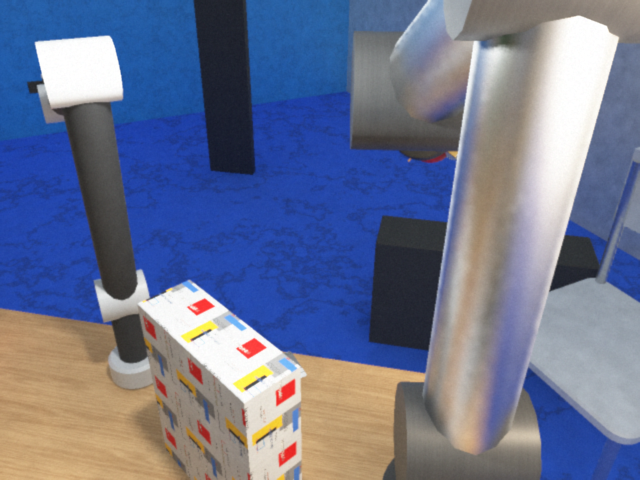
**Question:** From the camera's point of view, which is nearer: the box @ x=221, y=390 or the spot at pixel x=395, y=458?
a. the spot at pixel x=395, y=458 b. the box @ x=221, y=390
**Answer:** b

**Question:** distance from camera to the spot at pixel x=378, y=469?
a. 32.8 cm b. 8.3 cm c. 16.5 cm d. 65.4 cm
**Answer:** d

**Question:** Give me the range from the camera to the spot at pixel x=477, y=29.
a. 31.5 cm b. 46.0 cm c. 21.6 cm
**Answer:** a

